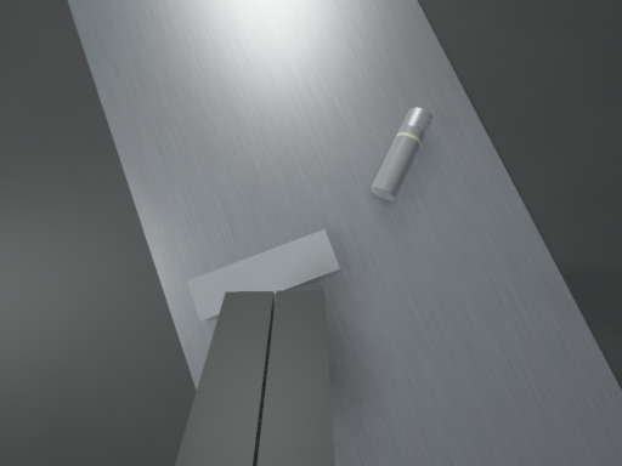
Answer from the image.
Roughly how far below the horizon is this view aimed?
About 82 deg
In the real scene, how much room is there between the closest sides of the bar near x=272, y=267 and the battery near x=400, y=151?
About 1.3 inches
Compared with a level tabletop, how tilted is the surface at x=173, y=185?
About 0 deg
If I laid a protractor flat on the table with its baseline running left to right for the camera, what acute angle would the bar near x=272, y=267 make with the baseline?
About 20 deg
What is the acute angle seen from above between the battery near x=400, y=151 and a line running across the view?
About 64 deg
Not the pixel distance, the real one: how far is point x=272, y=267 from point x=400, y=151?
About 3.6 inches
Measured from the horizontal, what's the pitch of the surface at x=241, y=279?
About 0 deg
